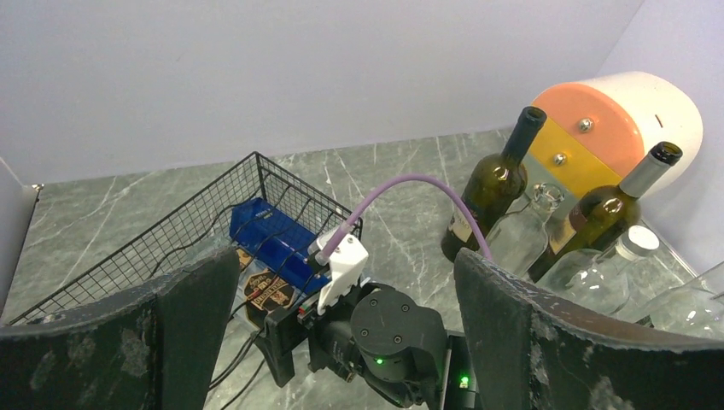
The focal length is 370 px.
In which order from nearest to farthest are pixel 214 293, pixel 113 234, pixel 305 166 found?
pixel 214 293 → pixel 113 234 → pixel 305 166

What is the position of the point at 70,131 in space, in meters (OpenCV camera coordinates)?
(-0.482, -0.125, 0.605)

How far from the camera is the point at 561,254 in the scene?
1.811 feet

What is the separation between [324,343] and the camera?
0.377 meters

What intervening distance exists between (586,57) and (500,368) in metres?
0.917

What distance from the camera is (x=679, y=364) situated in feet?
0.155

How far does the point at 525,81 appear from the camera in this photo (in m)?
0.805

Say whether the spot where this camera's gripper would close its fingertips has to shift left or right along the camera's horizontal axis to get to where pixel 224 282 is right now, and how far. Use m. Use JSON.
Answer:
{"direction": "left", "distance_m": 0.042}

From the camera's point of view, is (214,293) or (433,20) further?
(433,20)

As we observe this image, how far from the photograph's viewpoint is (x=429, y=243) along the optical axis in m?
0.658

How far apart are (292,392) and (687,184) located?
0.813m

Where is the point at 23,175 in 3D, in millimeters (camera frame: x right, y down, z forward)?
(-592, -56, 639)

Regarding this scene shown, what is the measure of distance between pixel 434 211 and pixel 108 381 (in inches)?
26.16

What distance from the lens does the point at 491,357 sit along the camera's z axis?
10.7cm

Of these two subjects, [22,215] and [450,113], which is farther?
[450,113]

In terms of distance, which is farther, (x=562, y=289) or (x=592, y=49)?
(x=592, y=49)

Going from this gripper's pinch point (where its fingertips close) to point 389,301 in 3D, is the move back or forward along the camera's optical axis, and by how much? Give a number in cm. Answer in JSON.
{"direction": "forward", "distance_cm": 15.5}

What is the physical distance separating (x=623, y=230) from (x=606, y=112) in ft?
0.612

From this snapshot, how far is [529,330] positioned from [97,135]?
2.435ft

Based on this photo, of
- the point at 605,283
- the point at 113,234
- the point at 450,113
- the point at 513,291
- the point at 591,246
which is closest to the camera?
the point at 513,291

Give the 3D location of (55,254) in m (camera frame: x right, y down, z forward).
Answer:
(-0.480, 0.075, 0.571)

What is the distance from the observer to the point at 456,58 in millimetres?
711

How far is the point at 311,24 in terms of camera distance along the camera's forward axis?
0.588 m

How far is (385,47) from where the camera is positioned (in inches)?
25.71

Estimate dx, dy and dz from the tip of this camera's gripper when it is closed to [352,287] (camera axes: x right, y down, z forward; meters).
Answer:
(-0.003, 0.068, 0.244)

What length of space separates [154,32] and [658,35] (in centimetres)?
91.1

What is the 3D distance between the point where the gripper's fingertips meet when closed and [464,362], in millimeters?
233
